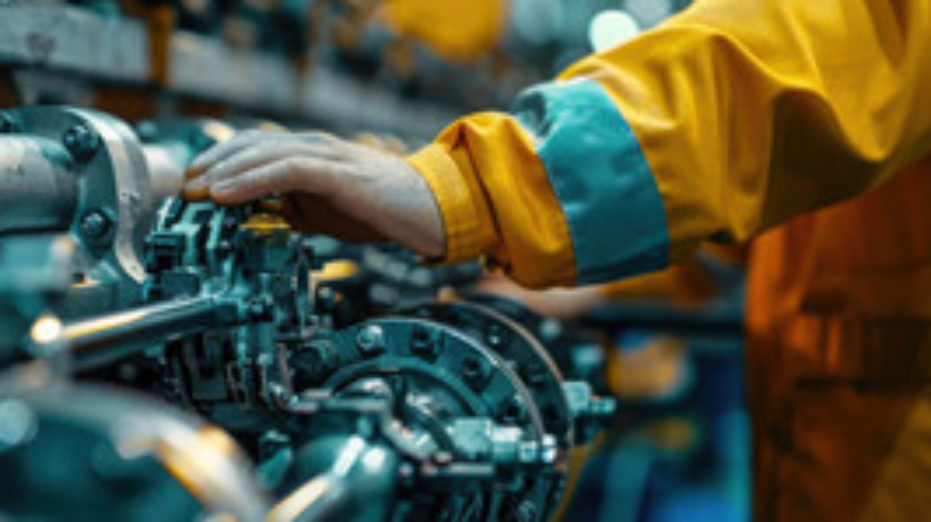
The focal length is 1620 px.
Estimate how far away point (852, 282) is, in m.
1.643
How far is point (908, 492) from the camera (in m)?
1.591
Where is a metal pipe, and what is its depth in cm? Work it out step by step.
Position in the image: (141, 331)
Edges: (68, 348), (236, 306)
Span in the image = √((236 − 68)² + (348 − 306)²) = 173 px
Physical span ≈ 11.5 cm
Distance = focal length × physical span ÷ span in the image = 1620 × 11.5 ÷ 173 = 107.7 cm
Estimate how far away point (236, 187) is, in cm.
126.6
